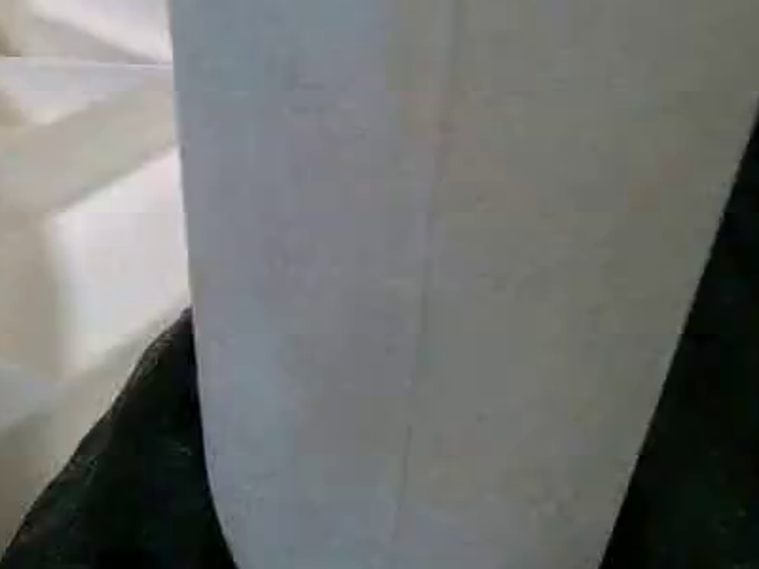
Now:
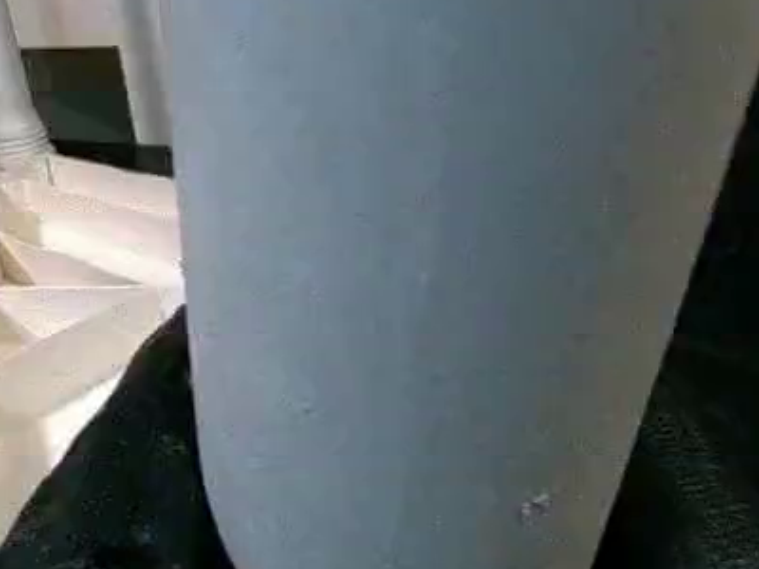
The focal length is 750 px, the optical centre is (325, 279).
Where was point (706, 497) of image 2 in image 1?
on the gripper
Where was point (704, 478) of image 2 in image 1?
on the gripper
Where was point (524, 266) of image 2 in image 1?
out of view
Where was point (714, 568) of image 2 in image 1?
on the gripper
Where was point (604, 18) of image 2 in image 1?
out of view
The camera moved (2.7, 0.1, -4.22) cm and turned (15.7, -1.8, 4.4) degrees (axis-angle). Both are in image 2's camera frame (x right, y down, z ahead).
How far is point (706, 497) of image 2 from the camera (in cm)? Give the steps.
Match in image 1: it moves with the camera, so can't triangulate
Depth by eye: about 6.9 cm
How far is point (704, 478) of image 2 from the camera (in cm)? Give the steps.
Match in image 1: it moves with the camera, so can't triangulate
Depth by eye: about 7.1 cm
